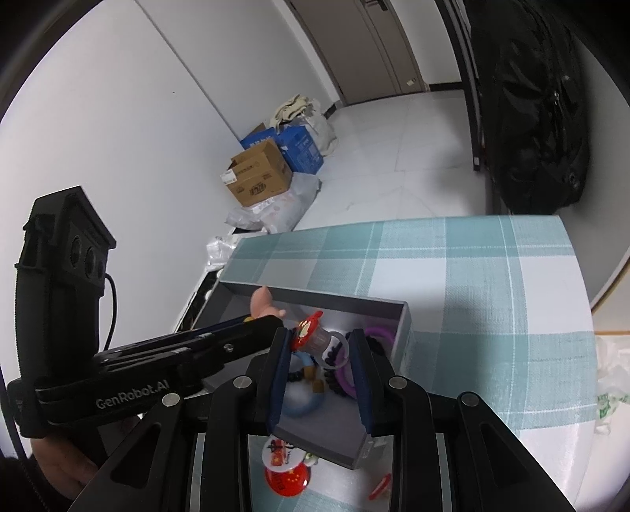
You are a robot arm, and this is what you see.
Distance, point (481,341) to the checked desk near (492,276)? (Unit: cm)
Approx. 6 centimeters
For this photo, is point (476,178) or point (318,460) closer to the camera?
Point (318,460)
